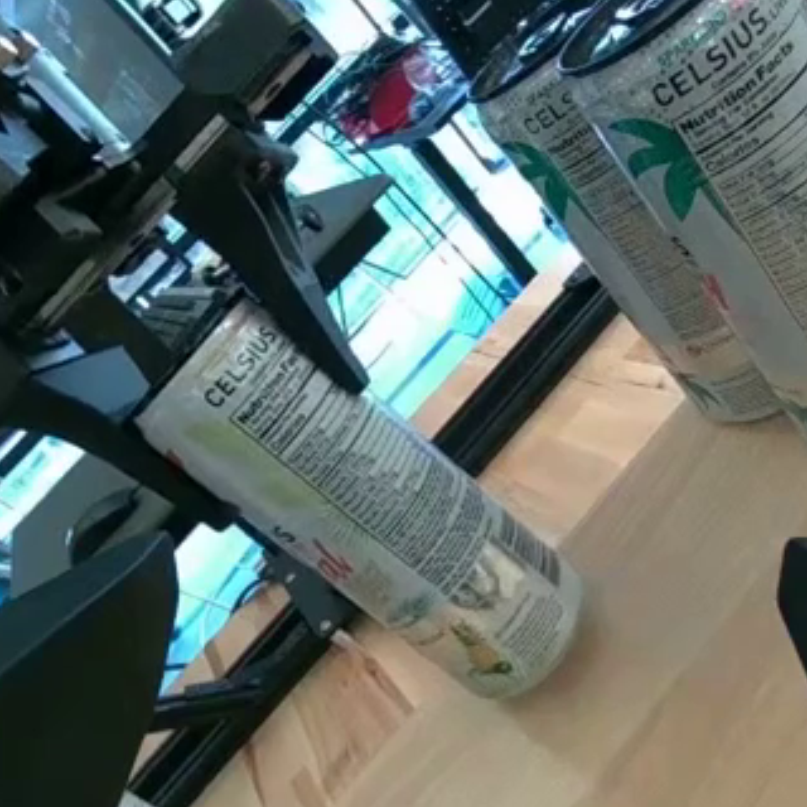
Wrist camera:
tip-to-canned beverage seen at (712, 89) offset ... 2.2 inches to the right / 2.5 inches up / 4.2 inches forward
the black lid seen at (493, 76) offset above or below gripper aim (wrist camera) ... 2.7 inches up
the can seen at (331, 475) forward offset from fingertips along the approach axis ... 5.0 inches
